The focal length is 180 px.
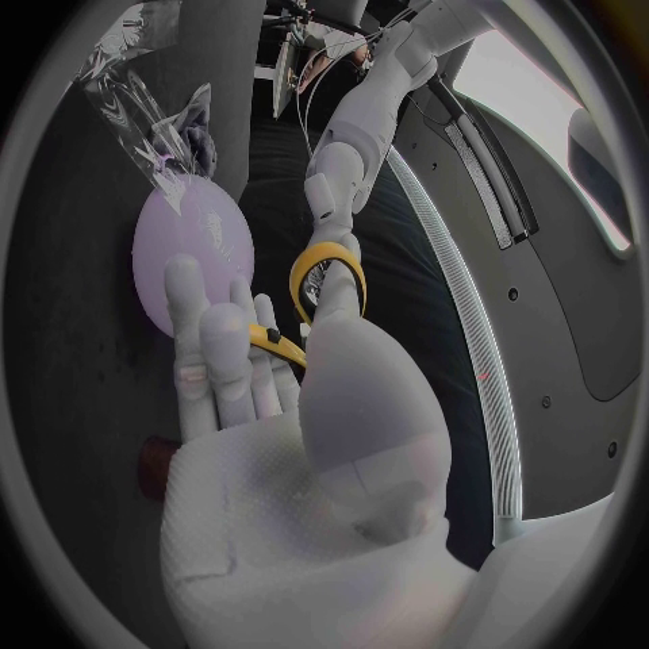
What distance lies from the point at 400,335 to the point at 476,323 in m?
0.74

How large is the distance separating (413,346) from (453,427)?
1.660 feet

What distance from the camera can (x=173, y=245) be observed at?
0.414ft

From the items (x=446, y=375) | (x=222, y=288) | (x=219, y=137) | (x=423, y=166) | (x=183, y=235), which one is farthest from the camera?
(x=423, y=166)

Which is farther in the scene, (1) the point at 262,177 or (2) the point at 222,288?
(1) the point at 262,177

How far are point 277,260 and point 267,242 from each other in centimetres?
12.2

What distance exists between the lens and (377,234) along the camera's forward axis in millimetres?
1344

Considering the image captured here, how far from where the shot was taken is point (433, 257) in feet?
4.96

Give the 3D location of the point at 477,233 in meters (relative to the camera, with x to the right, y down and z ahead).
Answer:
(1.288, -0.588, 1.082)

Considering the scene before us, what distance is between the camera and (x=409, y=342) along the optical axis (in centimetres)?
101.9

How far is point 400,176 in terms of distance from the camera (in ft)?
6.61

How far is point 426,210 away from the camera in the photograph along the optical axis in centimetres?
161.4

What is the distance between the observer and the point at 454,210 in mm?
1288

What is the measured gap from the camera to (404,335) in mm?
1029

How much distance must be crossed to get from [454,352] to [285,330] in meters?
1.20

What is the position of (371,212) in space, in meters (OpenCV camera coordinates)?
(0.452, -0.775, 1.452)

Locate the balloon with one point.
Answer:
(188, 249)
